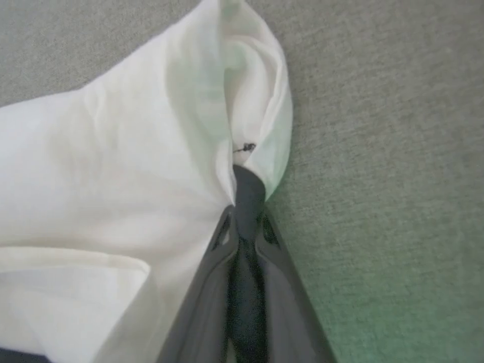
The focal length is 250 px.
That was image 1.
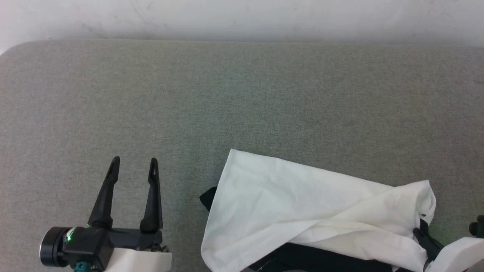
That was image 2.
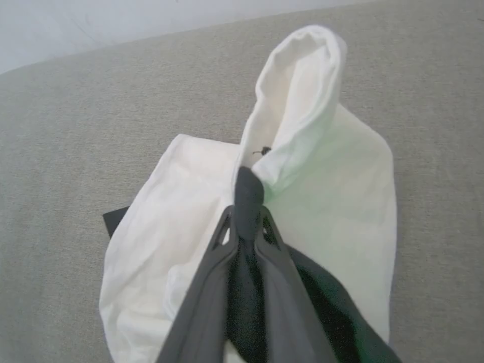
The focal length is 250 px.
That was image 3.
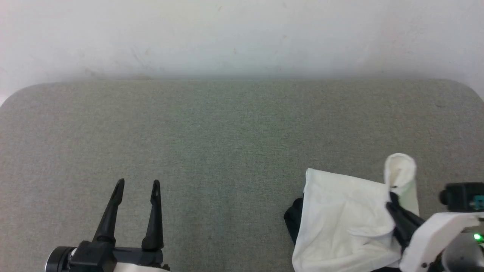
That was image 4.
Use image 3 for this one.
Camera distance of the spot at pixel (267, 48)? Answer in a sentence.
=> The camera depth at the spot at pixel (267, 48) is 30 centimeters.
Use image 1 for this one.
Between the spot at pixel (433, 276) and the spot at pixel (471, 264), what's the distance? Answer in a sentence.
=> Measured in 3D, the distance from the spot at pixel (433, 276) to the spot at pixel (471, 264) is 1 centimeter.
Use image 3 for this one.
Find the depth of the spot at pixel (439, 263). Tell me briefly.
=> The spot at pixel (439, 263) sits 16 centimeters from the camera.
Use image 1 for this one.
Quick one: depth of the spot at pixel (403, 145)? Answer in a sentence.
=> The estimated depth of the spot at pixel (403, 145) from the camera is 8 centimeters.
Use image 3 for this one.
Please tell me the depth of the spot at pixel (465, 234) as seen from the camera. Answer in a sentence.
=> The camera sees the spot at pixel (465, 234) at a depth of 17 centimeters.
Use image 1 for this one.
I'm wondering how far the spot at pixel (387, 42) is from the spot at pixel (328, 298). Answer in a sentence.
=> Taking depth into account, the spot at pixel (328, 298) and the spot at pixel (387, 42) are 9 centimeters apart.
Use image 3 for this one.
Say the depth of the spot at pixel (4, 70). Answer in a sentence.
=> From where the picture was taken, the spot at pixel (4, 70) is about 73 centimeters away.
